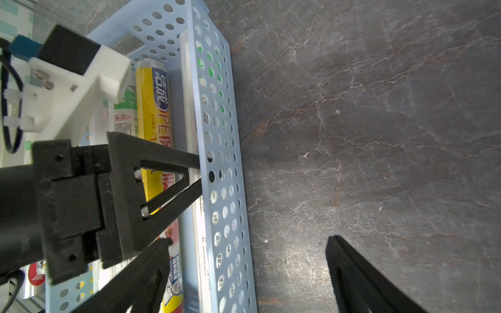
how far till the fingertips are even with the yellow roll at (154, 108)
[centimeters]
15.7 centimeters.
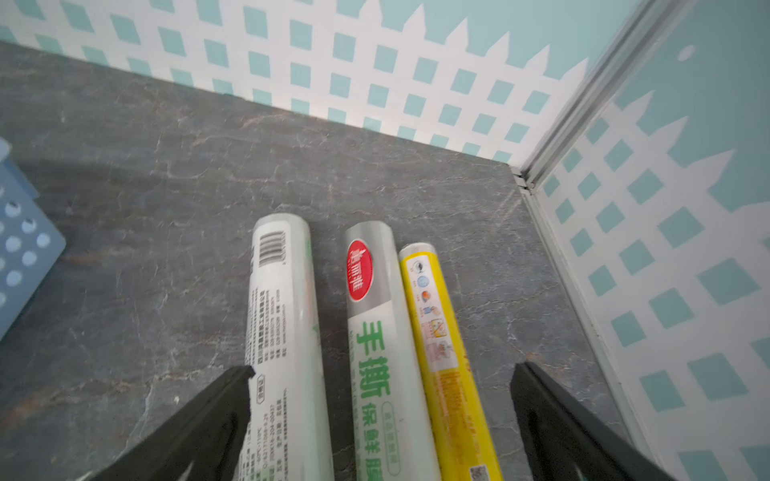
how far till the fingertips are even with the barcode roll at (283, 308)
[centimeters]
8.1 centimeters.
